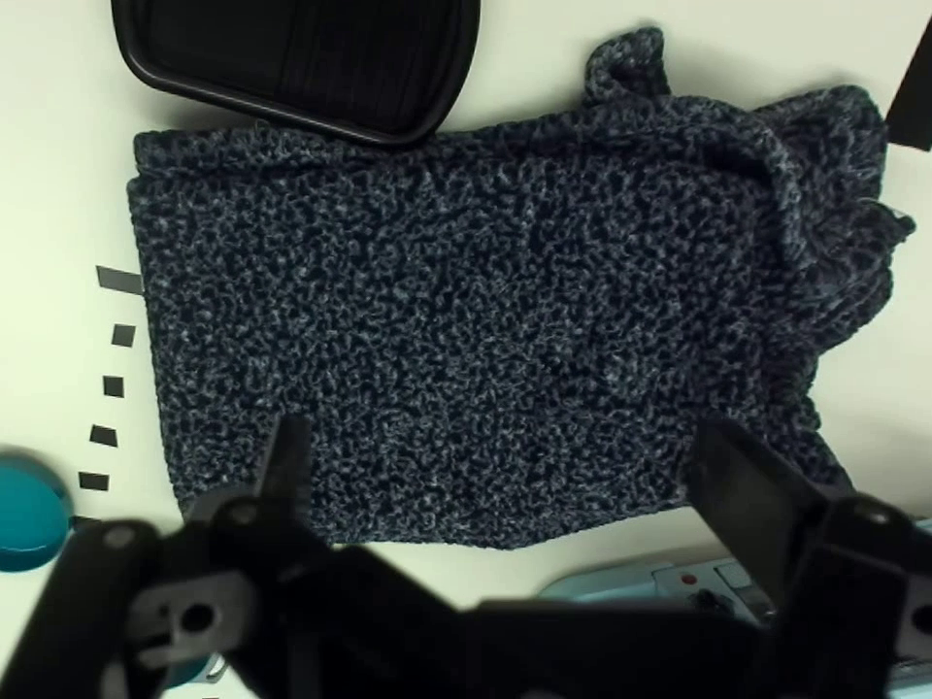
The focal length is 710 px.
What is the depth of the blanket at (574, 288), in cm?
53.2
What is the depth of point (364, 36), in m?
0.53
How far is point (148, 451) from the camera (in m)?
0.67
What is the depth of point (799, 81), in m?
0.56
